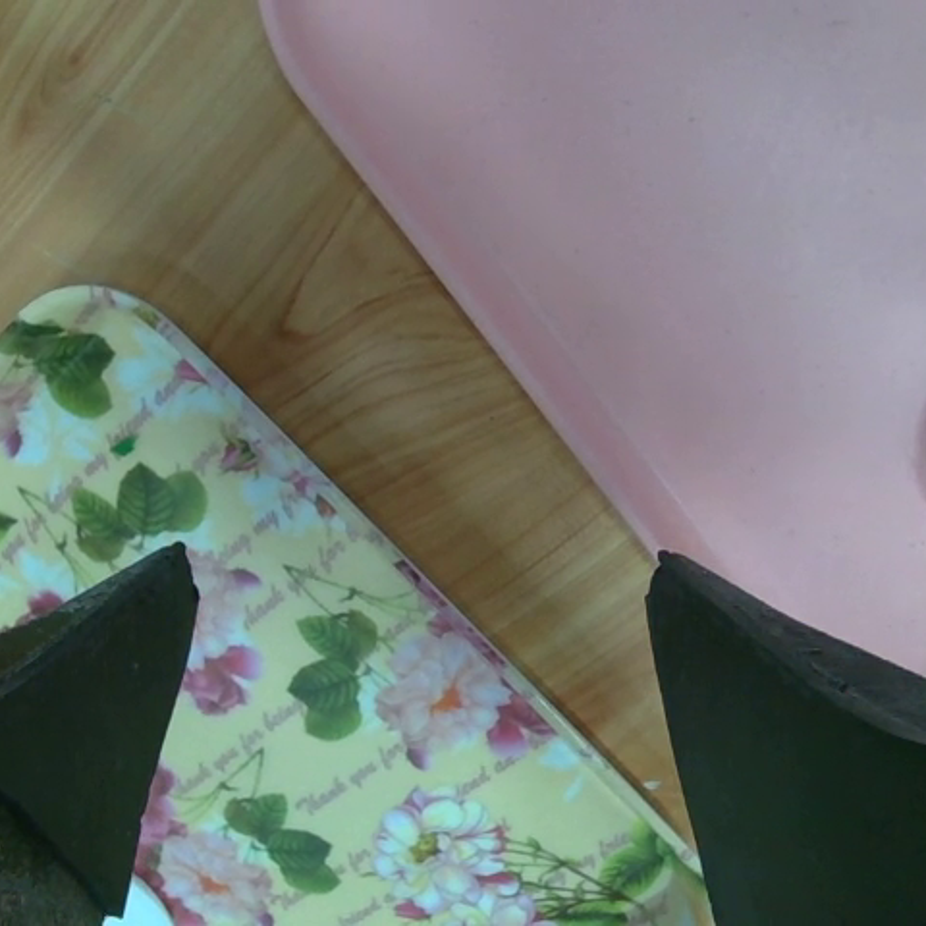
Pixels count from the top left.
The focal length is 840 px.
Looking down the gripper's axis, the fingertips are behind the pink tray at [734, 201] by 2.2 in.
In the photo, the floral tray at [381, 789] is found to the left of the gripper.
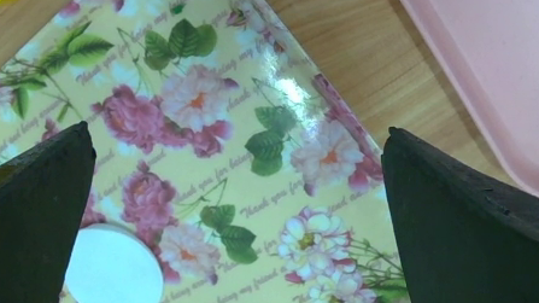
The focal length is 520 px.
Looking down the gripper's axis, the fingertips are behind the floral tray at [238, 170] by 1.6 in.
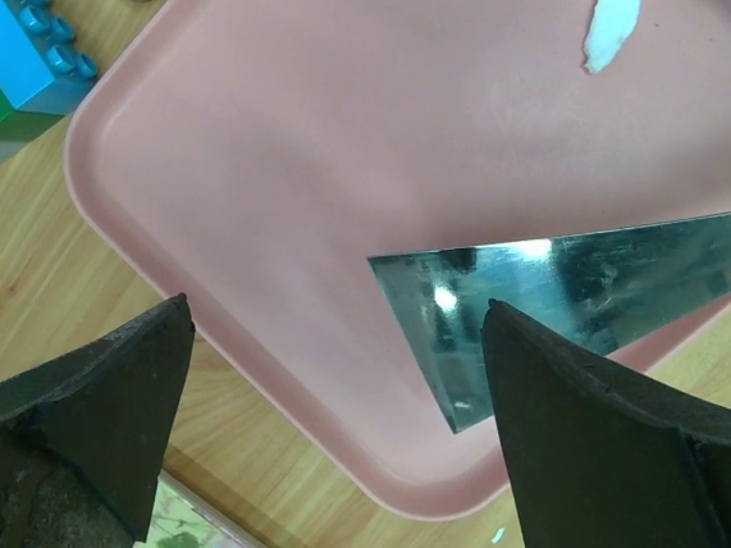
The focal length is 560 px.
Looking down the gripper's axis, the fingertips are behind the spatula by 0.6 in.
